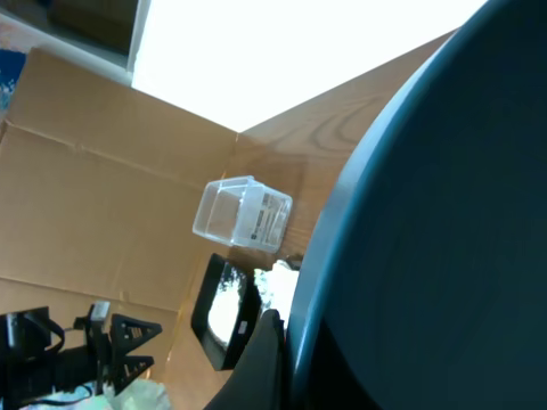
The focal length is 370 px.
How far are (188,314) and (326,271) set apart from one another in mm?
1091

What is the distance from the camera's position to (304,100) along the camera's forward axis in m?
0.81

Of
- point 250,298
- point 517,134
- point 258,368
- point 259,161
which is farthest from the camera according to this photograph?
point 259,161

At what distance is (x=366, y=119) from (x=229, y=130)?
2.274 feet

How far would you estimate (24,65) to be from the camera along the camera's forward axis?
3.181 ft

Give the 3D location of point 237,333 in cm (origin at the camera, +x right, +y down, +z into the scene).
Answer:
(-6.5, 23.5, 68.0)

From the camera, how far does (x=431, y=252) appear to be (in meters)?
0.12

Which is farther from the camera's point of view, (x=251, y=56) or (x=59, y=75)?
(x=59, y=75)

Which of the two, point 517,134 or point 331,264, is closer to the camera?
point 331,264

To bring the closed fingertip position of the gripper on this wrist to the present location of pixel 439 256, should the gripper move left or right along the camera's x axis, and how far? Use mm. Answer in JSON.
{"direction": "right", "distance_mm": 52}

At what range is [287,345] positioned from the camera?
7.5cm

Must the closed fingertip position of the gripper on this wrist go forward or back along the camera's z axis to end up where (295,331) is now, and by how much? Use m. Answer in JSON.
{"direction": "back", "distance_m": 0.021}

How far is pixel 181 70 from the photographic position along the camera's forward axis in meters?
0.85

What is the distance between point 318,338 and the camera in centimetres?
7.1

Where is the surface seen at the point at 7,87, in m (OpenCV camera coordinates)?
(-0.687, -0.305, 0.958)

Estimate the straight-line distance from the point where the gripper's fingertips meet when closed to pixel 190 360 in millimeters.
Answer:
946

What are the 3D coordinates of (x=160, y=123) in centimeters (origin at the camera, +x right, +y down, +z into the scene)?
(-33.7, -24.3, 110.7)

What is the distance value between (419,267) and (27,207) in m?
1.10

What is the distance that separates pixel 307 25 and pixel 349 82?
0.495 feet

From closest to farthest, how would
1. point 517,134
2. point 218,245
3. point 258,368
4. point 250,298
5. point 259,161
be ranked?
1. point 258,368
2. point 517,134
3. point 250,298
4. point 259,161
5. point 218,245

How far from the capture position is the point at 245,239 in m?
0.66

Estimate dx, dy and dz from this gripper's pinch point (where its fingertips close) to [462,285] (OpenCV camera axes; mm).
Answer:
(62, -7, 28)

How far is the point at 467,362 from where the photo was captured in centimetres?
12.7

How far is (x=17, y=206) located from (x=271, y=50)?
0.78 metres

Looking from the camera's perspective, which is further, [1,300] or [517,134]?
[1,300]

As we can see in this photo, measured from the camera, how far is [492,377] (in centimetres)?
13.0

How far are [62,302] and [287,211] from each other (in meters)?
0.72
